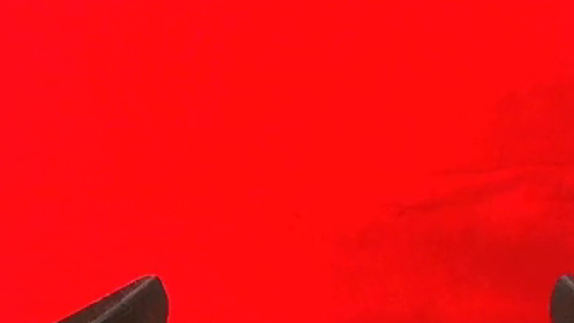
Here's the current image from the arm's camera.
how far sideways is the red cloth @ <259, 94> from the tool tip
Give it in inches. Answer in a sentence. To be in line with the red cloth @ <259, 94>, the fingertips should slide 1.3 in to the left.
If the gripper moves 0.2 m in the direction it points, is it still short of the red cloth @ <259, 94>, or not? No.
